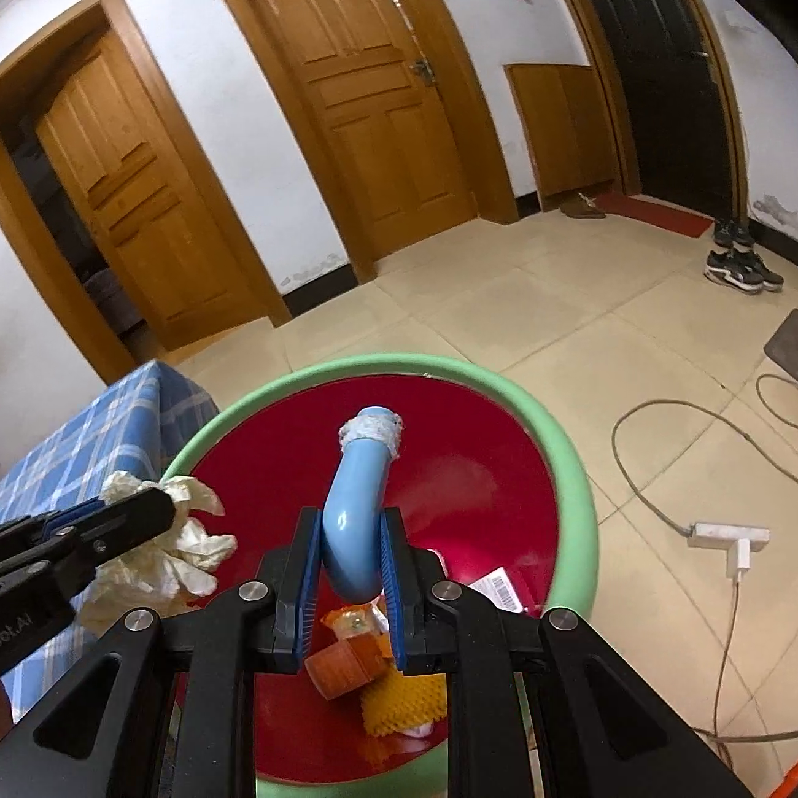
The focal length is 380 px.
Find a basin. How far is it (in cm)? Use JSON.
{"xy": [576, 485], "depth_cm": 11.1}
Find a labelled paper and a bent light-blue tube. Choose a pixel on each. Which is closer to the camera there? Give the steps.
Labelled paper: at (496, 586), depth ≈ 29.9 cm
Bent light-blue tube: at (360, 491), depth ≈ 11.8 cm
Comparison: 11.8 < 29.9
Closer to the camera: bent light-blue tube
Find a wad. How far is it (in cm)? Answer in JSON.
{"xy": [177, 552], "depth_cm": 14.4}
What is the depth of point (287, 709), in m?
0.223
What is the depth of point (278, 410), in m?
0.254
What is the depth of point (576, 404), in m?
0.794
